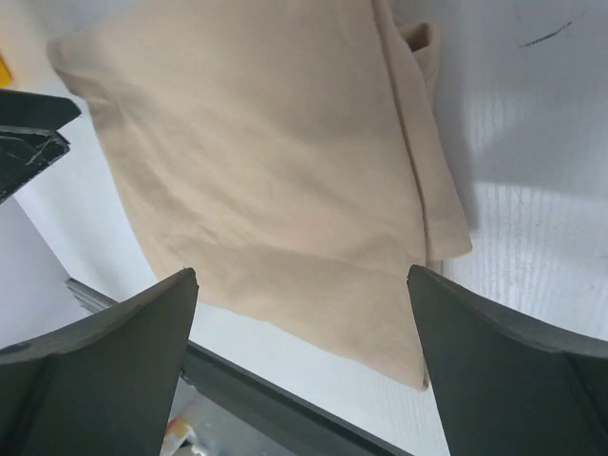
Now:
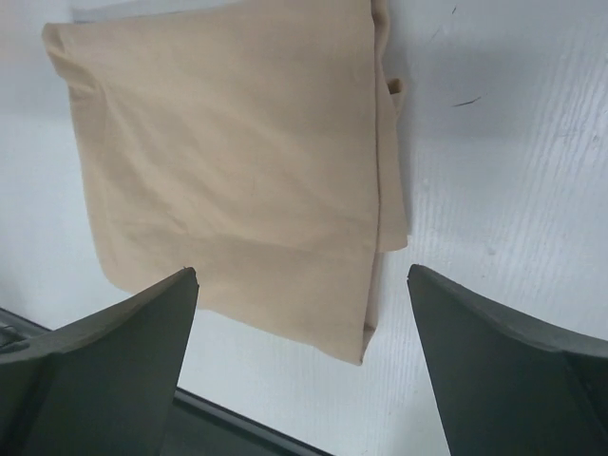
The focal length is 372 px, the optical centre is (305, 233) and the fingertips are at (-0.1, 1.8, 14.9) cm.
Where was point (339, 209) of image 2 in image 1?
[372, 215]
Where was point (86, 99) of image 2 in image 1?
[104, 112]
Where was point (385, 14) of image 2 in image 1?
out of view
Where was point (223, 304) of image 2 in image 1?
[271, 317]
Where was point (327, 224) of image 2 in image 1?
[361, 232]
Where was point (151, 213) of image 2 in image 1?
[182, 224]
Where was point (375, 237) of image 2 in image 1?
[423, 245]
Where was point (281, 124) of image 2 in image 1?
[283, 119]
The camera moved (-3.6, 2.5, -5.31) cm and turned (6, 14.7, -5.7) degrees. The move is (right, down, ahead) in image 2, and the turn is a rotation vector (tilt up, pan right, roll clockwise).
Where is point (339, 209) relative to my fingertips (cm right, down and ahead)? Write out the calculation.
Match in image 1: (372, 215)
Lens distortion: small
Without the rotation = (372, 215) rotated by (-6, -14.7, 5.7) degrees = (275, 256)
Parallax in x = 275 − 339 = -64 px
Pixels from centre = 275 − 305 = -30 px
Depth = (focal length × move right − pixels from centre × move ahead) / parallax = (372 × (-3.6) − (-30) × (-5.31)) / (-64) = (-1339.2 − 159.3) / (-64) = -1498.5 / (-64) = 23.4 cm
Right of the camera = (x − centre x) × depth / focal length = (339 − 305) × 23.4 / 372 = 2.1 cm
Down from the camera = (y − centre y) × depth / focal length = (209 − 233) × 23.4 / 372 = -1.5 cm
Offset = (right, down, depth) − fingertips = (2.1, -1.5, 23.4) − (-0.1, 1.8, 14.9) = (2.2, -3.3, 8.5) cm
Would closing now pinch that exact spot? no
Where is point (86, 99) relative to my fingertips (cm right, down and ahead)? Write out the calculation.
Match in image 1: (104, 112)
Lens distortion: small
Without the rotation = (104, 112) rotated by (-6, -14.7, 5.7) degrees = (-17, 108)
Parallax in x = -17 − 86 = -103 px
Pixels from centre = -17 − 305 = -322 px
Depth = (focal length × move right − pixels from centre × move ahead) / parallax = (372 × (-3.6) − (-322) × (-5.31)) / (-103) = (-1339.2 − 1709.82) / (-103) = -3049.02 / (-103) = 29.6 cm
Right of the camera ≈ -17.6 cm
Down from the camera ≈ -10.8 cm
Offset = (right, down, depth) − fingertips = (-17.6, -10.8, 29.6) − (-0.1, 1.8, 14.9) = (-17.5, -12.6, 14.7) cm
Would closing now pinch that exact spot? no
